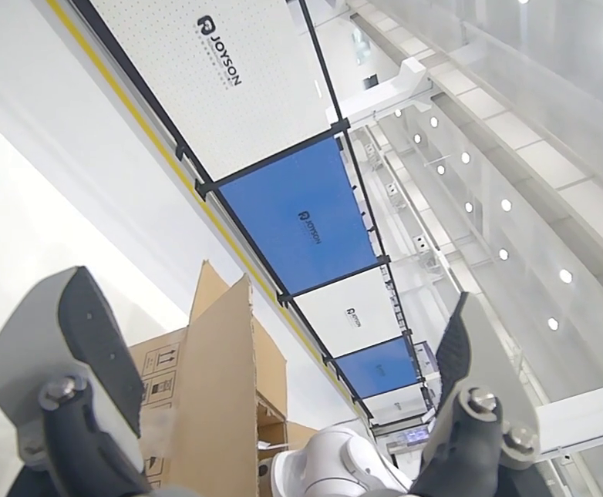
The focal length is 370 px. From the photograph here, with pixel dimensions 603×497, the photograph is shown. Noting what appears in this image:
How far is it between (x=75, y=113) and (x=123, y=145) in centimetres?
33.2

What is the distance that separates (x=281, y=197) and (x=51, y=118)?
1.689m

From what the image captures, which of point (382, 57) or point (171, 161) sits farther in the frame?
point (382, 57)

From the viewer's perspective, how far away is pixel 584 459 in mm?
6916

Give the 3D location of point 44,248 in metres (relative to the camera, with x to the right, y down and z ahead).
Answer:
(-0.344, -0.002, 0.466)

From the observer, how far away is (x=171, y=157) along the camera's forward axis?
97.78 inches

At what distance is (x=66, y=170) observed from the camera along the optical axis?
1.478m

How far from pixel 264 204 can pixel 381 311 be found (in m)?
1.930

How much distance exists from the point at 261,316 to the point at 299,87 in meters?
1.738

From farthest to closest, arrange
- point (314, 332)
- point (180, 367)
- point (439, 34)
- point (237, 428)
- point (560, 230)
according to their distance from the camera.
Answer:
point (439, 34), point (560, 230), point (314, 332), point (180, 367), point (237, 428)

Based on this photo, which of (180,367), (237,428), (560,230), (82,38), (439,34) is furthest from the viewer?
(439,34)

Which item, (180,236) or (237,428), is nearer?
(237,428)

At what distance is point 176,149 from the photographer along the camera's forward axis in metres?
2.548

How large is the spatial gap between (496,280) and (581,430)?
3.203 metres

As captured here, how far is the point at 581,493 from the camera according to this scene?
6.679 meters

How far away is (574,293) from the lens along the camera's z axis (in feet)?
22.448

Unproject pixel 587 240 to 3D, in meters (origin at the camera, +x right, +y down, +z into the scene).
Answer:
(4.878, -0.144, 6.442)

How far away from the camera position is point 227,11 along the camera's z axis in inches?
80.92

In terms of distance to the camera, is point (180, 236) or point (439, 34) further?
point (439, 34)

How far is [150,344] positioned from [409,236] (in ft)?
25.274

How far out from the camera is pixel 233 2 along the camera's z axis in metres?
2.034

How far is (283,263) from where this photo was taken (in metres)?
3.396

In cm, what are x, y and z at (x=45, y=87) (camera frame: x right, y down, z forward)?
(-110.0, -69.9, 153.2)
